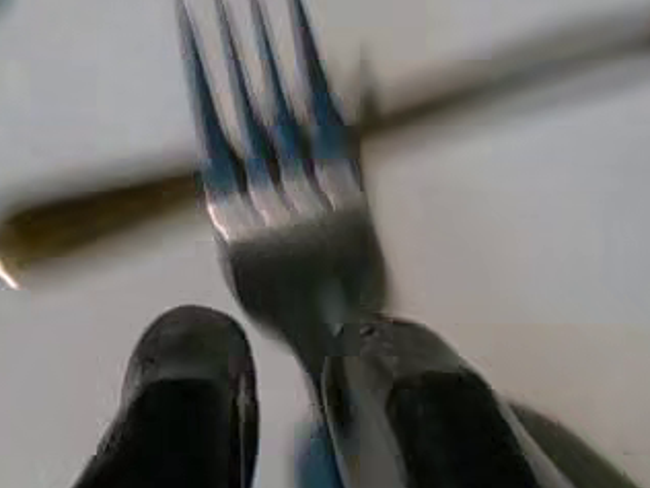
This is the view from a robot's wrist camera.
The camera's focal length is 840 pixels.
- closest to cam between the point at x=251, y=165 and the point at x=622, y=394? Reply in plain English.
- It looks like the point at x=622, y=394 is nearer.
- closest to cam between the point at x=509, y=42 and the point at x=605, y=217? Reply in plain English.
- It looks like the point at x=605, y=217 is nearer.
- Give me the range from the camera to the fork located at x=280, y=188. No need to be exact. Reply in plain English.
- Looks like 142 millimeters.
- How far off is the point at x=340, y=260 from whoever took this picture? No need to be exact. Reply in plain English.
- It's roughly 136 millimeters from the lens.
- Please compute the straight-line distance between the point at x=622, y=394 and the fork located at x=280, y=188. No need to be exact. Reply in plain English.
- I get 61 millimeters.
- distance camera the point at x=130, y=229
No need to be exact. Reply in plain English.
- About 143 millimeters from the camera.
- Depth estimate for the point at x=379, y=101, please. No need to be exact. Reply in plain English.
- Looks like 151 millimeters.
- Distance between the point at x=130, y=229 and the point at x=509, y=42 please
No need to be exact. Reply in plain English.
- Just about 75 millimeters.
